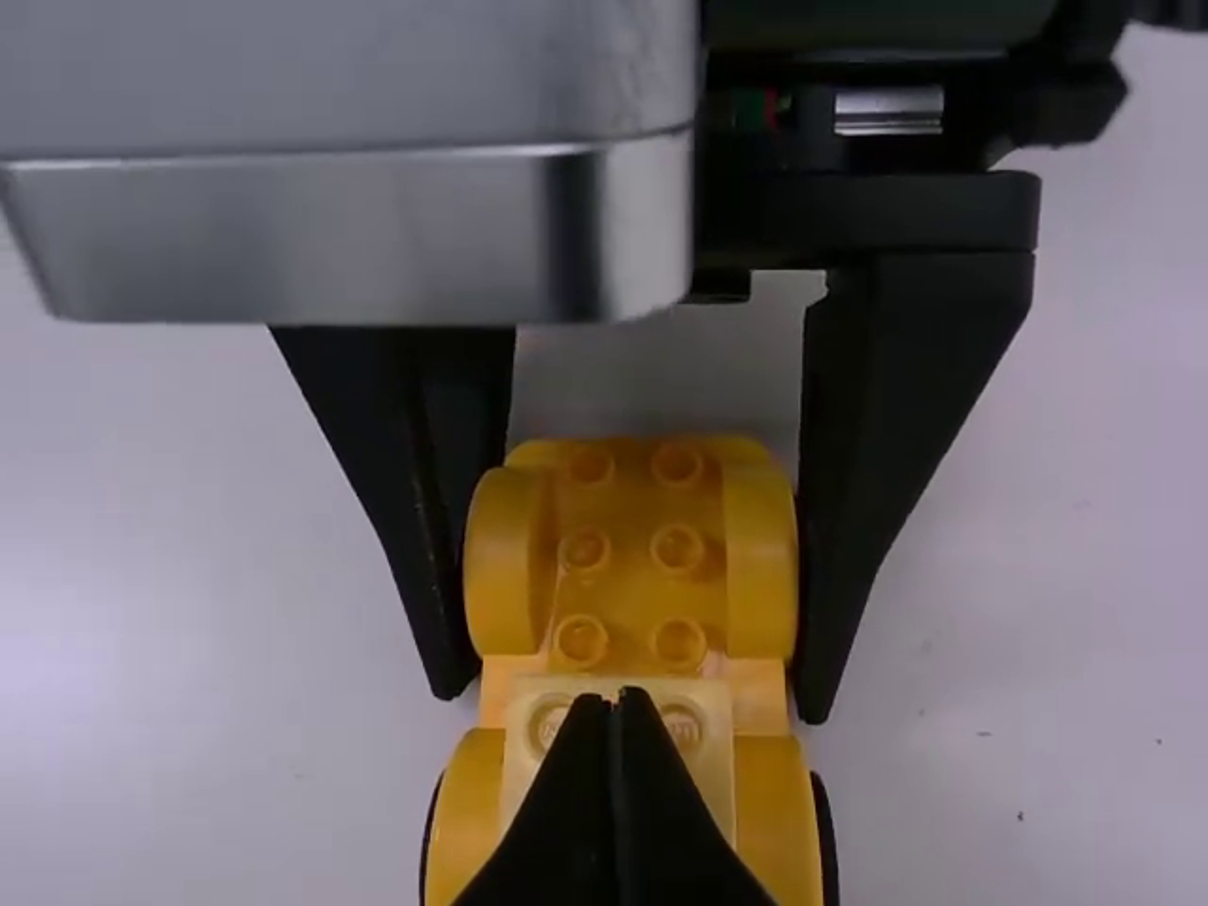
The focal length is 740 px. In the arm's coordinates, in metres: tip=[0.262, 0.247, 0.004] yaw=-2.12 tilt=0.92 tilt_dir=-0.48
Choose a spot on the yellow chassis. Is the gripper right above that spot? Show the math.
Yellow chassis: at (633, 512)
Spot straight below the gripper: (636, 762)
Gap right in the picture ~ 0.003 m
Gap up in the picture ~ 0.036 m
Picture right, in the arm's axes = (cos(yaw), sin(yaw)) = (cos(-2.12), sin(-2.12)) = (-0.522, -0.853)
Picture up, in the arm's axes = (-sin(yaw), cos(yaw)) = (0.853, -0.522)
Move = gap right * picture right + gap up * picture up = 0.003 * (-0.522, -0.853) + 0.036 * (0.853, -0.522) = (0.029, -0.021) m
Goal = tip + move = (0.262, 0.247) + (0.029, -0.021) = (0.291, 0.226) m
Distance to move = sqrt(0.029**2 + (-0.021)**2) = 0.036 m
Lined up (within 0.02 m)? 0.036 >= 0.02, so no
